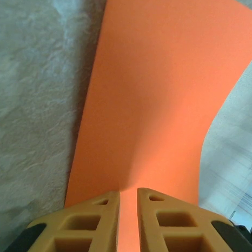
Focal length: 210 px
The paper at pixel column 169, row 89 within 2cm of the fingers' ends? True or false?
False
